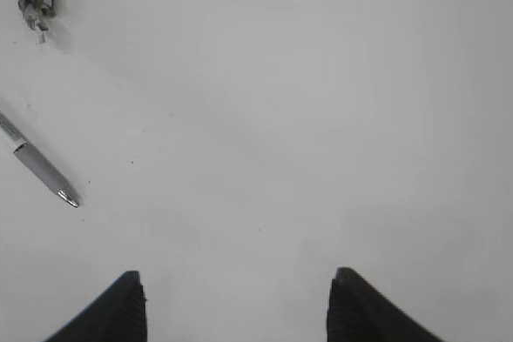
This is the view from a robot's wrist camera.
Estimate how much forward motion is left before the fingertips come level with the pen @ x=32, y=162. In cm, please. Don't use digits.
Eighteen centimetres
